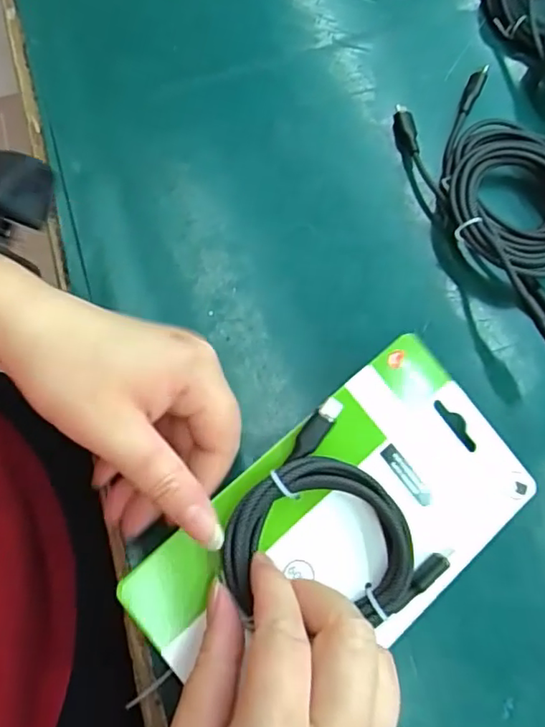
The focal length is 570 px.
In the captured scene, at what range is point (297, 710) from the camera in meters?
0.19

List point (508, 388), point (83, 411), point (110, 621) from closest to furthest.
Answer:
1. point (83, 411)
2. point (508, 388)
3. point (110, 621)

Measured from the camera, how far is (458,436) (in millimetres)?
284

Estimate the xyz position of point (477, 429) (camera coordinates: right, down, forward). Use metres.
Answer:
(0.102, 0.032, 0.286)

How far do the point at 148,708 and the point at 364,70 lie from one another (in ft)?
1.24

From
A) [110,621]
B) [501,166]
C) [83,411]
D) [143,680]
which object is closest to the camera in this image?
[83,411]

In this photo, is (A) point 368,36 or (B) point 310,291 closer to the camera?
(B) point 310,291

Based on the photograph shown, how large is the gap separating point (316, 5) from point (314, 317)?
0.23 metres

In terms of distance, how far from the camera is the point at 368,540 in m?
0.27

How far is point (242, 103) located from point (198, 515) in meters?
0.26

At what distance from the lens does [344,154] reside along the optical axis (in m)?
0.34

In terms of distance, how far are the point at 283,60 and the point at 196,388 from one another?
0.837ft

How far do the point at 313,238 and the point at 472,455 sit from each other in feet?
0.48

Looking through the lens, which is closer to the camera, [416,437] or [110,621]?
[416,437]

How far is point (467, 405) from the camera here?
286 millimetres

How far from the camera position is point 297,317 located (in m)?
0.32

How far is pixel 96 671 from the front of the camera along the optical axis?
16.07 inches

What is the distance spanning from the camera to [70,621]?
34.2 centimetres

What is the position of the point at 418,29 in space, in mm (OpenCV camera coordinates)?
(99, -226, 372)

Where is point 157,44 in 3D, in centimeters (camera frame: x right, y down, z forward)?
(-7.8, -21.6, 36.8)

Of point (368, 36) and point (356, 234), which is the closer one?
point (356, 234)

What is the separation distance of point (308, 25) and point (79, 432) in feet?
1.04

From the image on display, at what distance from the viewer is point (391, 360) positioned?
281mm
